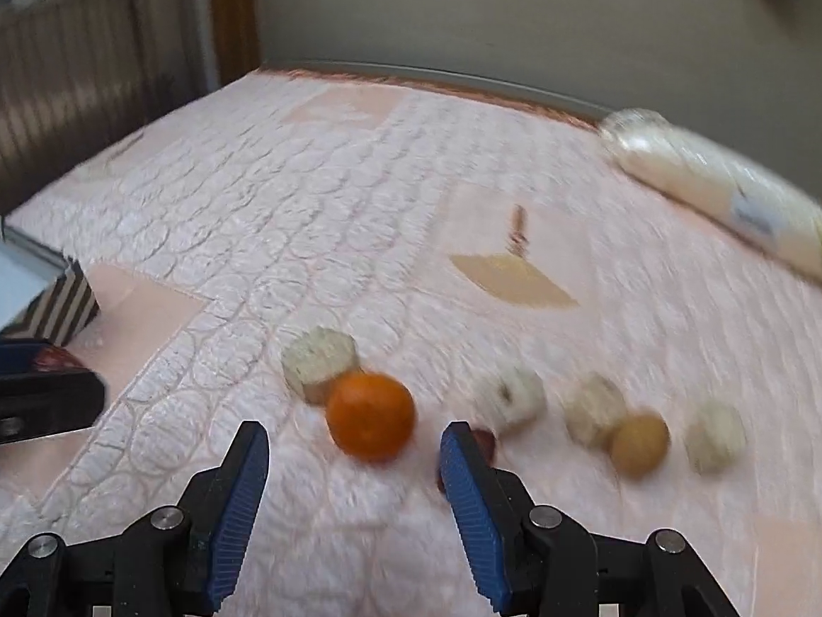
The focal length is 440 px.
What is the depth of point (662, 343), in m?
0.19
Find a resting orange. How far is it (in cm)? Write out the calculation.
Location: (369, 413)
Opposite edges: (326, 405), (413, 427)
Size in the image = √((413 - 326)² + (427 - 405)²) = 90 px
True size ≈ 3.1 cm
Depth = focal length · true size / size in the image = 440 · 3.1 / 90 = 15.2 cm
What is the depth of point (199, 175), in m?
0.33
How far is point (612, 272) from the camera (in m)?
0.23
